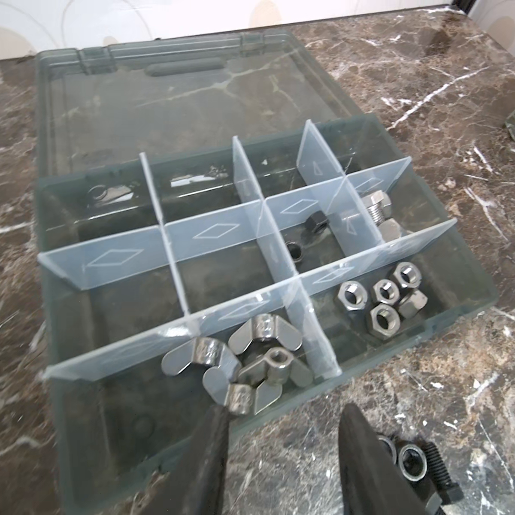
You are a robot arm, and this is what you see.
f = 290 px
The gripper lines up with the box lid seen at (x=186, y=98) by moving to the left.
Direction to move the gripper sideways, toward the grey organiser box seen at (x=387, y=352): right.
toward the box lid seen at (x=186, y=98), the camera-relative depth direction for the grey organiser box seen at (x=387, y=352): farther
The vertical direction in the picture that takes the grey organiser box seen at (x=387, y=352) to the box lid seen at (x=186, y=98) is up.
